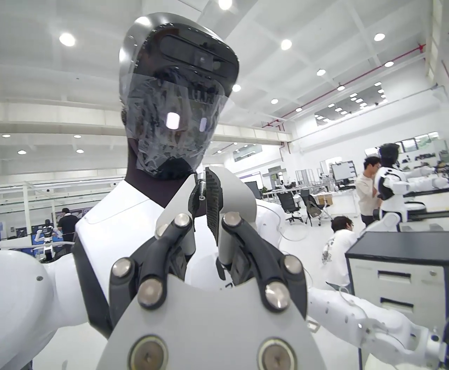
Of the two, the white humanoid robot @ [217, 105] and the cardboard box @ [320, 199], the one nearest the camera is the white humanoid robot.
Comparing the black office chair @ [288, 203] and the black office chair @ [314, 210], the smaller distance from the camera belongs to the black office chair @ [314, 210].
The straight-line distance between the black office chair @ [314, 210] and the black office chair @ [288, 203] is 67.3 cm.
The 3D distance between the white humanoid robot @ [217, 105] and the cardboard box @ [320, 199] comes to 365.1 cm.
